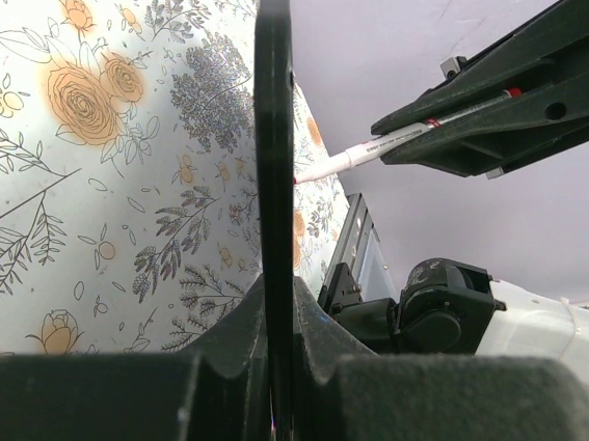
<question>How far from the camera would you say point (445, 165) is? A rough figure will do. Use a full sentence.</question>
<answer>The depth of point (445, 165) is 24 cm.</answer>
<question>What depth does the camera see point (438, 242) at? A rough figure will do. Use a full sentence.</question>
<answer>From where the picture was taken, point (438, 242) is about 68 cm away.</answer>
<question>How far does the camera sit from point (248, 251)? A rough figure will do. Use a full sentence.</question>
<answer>The camera depth at point (248, 251) is 31 cm.</answer>
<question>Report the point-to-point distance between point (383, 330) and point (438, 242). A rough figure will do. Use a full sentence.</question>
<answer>In the real scene, point (383, 330) and point (438, 242) are separated by 35 cm, point to point.</answer>
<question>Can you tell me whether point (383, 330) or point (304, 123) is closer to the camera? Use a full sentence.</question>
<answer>Looking at point (383, 330) and point (304, 123), the camera sits closer to point (383, 330).</answer>
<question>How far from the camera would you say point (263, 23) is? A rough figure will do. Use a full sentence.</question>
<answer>Point (263, 23) is at a depth of 6 cm.</answer>
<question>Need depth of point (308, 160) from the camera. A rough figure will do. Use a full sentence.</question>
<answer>The z-distance from the camera to point (308, 160) is 49 cm.</answer>
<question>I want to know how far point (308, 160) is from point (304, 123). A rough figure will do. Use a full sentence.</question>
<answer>The vector from point (308, 160) to point (304, 123) has a length of 6 cm.</answer>
